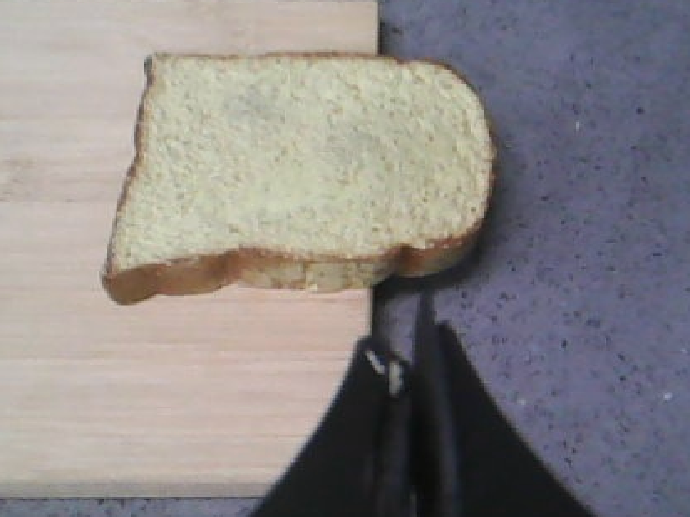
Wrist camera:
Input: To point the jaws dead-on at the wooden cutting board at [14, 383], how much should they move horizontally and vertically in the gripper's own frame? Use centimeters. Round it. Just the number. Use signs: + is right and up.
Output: (-13, -9)
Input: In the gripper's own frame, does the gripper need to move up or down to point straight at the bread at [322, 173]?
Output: down
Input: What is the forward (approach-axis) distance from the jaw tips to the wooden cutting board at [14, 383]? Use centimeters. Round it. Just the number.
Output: 14
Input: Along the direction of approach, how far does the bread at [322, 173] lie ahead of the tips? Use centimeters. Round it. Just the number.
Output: 20
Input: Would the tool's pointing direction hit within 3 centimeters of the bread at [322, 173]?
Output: No.
